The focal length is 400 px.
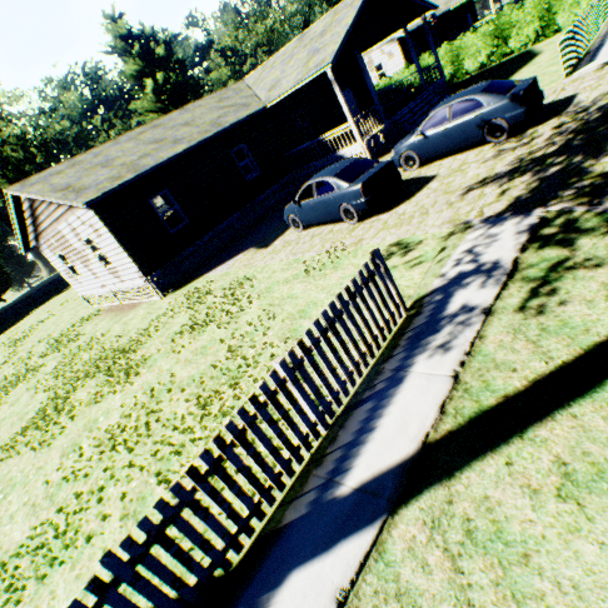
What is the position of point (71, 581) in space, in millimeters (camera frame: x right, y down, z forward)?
(-3151, 3779, 5548)

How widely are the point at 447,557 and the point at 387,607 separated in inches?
24.8

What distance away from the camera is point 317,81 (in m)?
23.7

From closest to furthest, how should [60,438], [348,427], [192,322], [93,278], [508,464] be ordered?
[508,464] → [348,427] → [60,438] → [192,322] → [93,278]

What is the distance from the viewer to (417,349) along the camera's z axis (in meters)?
5.70

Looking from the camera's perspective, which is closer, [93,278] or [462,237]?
[462,237]

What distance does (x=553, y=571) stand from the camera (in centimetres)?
281

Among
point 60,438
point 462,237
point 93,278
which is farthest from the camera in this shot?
point 93,278

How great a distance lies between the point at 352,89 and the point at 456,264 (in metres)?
22.8

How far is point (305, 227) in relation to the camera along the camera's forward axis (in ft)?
47.6

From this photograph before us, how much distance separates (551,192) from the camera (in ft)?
25.0

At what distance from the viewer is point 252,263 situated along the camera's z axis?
14703 mm

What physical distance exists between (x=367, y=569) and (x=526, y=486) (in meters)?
1.59

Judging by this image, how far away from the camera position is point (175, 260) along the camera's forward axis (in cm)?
1734

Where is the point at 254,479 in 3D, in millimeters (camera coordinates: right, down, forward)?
(-555, 2006, 4565)

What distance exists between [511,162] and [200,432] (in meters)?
9.77

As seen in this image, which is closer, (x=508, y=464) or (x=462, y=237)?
(x=508, y=464)

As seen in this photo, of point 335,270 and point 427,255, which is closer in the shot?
point 427,255

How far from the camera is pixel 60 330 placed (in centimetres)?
2348

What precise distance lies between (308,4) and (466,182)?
192 feet

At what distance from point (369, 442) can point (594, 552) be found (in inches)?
92.8

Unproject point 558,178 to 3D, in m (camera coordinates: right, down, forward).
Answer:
(5.17, -2.55, 7.93)

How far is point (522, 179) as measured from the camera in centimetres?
885
